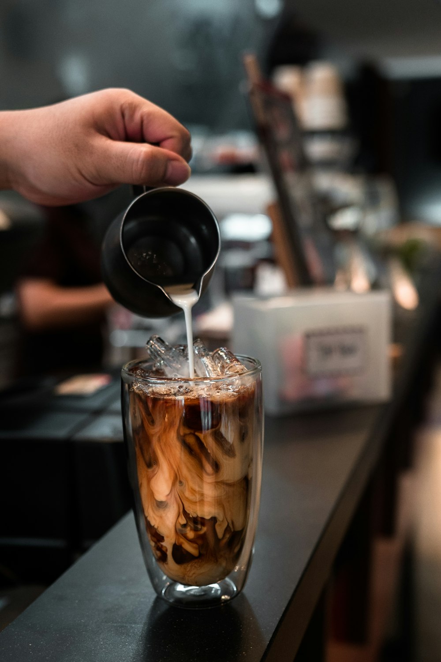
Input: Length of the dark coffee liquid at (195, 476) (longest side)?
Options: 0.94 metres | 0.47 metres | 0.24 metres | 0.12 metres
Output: 0.12 metres
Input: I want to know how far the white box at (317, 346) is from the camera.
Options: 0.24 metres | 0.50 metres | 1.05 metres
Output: 1.05 metres
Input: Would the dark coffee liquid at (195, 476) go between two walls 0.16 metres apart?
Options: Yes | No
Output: Yes
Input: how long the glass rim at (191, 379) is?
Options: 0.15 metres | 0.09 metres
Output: 0.09 metres
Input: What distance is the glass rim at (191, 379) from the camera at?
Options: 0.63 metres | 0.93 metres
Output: 0.63 metres
